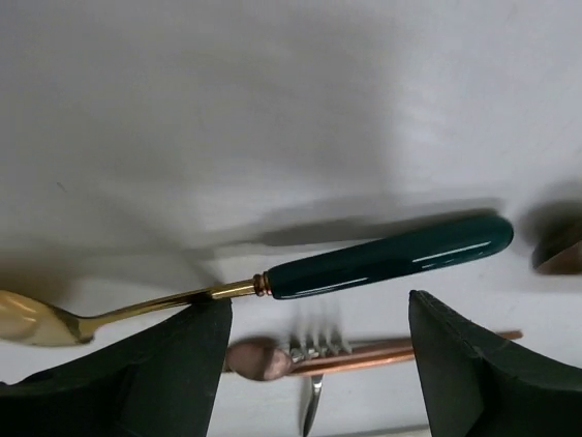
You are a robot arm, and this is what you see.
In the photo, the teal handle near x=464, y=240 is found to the right of the gripper.
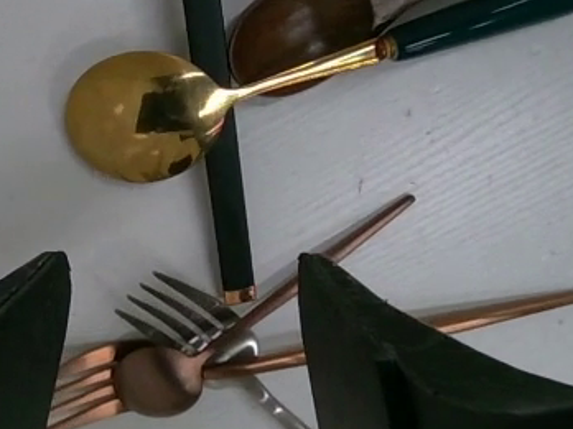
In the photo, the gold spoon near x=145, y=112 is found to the left of the gripper.
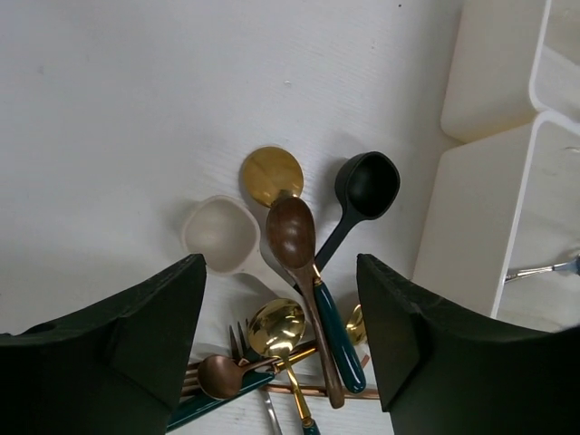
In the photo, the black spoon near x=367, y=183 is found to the right of the gripper.
